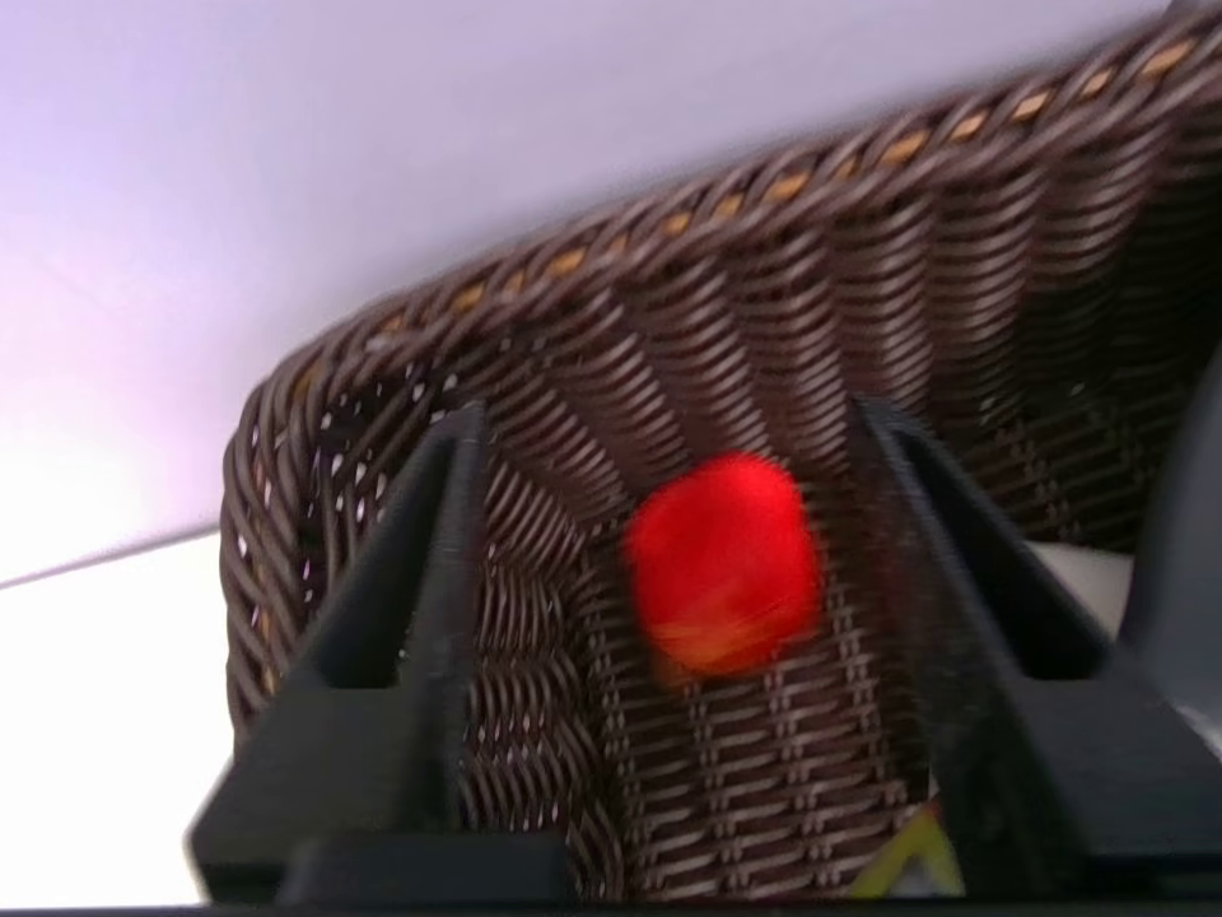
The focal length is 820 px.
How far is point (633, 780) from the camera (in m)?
0.206
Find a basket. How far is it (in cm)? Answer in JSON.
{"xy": [988, 259], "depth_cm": 15.9}
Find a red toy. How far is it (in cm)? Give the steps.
Position in the image: (716, 543)
Opposite edges: (695, 470), (751, 668)
Size in pixels = √((751 − 695)² + (668 − 470)²) = 206 px
Physical size ≈ 5.2 cm
Distance from the camera = focal length × physical size / size in pixels = 820 × 5.2 / 206 = 20.7 cm
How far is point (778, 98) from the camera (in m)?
0.140
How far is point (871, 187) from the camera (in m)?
0.134
